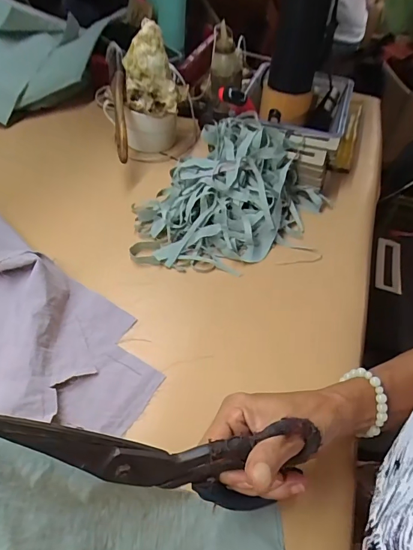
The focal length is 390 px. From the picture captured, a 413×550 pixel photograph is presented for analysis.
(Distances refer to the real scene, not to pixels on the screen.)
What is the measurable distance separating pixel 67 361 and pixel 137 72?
404mm

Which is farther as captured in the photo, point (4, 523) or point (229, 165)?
point (229, 165)

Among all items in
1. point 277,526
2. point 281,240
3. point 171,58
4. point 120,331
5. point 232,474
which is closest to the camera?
point 232,474

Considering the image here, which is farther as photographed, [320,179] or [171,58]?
[171,58]

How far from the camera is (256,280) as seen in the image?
1.516 feet

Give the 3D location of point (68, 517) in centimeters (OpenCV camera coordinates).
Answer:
(-7.4, 13.0, 20.0)

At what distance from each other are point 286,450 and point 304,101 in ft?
1.978

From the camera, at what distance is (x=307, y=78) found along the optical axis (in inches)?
36.05

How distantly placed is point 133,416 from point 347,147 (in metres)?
0.568

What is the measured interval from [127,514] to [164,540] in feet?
0.102

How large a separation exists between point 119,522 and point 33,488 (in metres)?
0.059

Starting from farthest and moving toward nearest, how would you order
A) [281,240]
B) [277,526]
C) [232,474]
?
[281,240] > [277,526] > [232,474]

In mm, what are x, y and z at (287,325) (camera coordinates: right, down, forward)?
(90, 56, 427)

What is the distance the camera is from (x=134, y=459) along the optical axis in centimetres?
20.9

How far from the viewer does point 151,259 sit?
1.515 feet

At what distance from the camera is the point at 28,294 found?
37.9 centimetres

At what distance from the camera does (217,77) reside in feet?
2.080

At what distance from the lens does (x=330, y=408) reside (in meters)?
0.260

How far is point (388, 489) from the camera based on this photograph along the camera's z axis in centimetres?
23.4

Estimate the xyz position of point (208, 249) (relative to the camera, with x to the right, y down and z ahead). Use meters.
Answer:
(0.002, -0.030, 0.481)

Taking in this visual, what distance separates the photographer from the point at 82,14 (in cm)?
200.7

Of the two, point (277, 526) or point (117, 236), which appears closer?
point (277, 526)

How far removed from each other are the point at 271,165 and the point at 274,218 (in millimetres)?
90
